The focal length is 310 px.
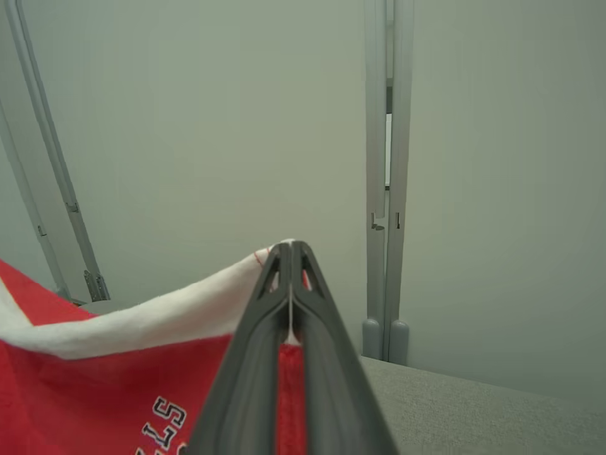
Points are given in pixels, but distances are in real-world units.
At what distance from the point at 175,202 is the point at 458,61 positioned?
0.65m

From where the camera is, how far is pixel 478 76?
18.71 inches

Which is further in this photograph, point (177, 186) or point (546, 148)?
point (177, 186)

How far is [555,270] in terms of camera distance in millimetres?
530

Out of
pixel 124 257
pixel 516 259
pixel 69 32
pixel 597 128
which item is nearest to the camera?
pixel 597 128

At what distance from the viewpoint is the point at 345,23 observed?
50.8 cm

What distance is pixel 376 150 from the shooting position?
563 millimetres

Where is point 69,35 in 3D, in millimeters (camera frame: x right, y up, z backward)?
(-570, 471, -693)

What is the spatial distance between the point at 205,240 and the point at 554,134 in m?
0.71

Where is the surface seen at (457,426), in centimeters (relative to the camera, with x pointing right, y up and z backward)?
(15.7, -20.2, -32.1)

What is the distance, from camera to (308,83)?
559mm

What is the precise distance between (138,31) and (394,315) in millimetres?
821

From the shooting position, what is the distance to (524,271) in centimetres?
54.9

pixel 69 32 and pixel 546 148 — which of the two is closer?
pixel 546 148

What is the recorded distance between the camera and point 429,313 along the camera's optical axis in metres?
0.64

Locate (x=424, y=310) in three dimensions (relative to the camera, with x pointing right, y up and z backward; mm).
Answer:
(243, -167, -641)

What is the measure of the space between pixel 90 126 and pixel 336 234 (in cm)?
70.4

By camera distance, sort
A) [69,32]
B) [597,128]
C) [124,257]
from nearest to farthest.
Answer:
1. [597,128]
2. [69,32]
3. [124,257]

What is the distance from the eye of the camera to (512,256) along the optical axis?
0.55 metres

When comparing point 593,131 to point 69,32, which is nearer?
point 593,131

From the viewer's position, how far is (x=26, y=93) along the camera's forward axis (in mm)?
712

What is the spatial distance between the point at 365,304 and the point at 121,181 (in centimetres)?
70.2

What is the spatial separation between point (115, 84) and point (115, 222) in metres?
0.39
